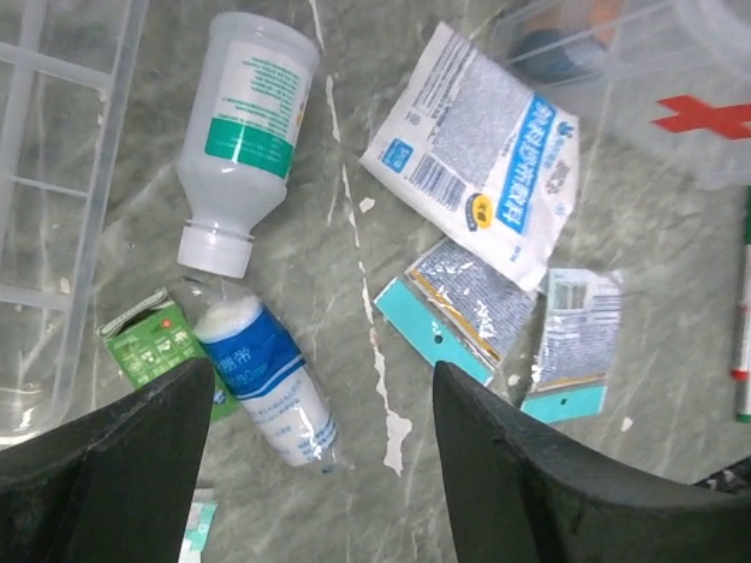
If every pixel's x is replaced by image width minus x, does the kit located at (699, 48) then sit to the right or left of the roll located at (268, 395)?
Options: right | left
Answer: left
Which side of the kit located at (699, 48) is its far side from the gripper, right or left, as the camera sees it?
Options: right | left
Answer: right
